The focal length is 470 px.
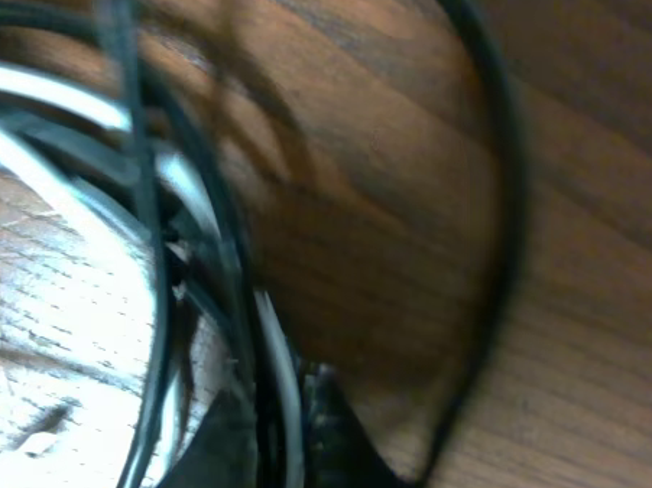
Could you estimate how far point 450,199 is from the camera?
98 millimetres

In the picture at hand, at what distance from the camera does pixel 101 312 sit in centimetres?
9.5

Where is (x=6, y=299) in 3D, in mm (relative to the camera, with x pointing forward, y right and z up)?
(93, -68, -12)

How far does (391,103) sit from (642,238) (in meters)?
0.058

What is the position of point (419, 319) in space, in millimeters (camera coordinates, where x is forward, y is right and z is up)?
(101, 19, -16)

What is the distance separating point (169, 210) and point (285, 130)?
0.091 ft

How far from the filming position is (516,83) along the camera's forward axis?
0.095 m

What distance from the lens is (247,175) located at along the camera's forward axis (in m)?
0.093

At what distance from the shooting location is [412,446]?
0.107 metres

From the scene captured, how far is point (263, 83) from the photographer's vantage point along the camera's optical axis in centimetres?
9.0

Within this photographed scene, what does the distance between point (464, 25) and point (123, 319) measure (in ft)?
0.295

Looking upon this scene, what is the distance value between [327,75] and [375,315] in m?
0.049

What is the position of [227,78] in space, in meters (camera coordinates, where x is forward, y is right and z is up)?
(0.090, -0.019, 0.032)

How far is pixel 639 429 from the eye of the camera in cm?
11.0

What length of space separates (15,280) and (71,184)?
2.6 centimetres

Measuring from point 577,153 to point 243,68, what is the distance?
0.222 ft

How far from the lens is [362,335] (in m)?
0.101

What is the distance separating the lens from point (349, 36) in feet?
0.297
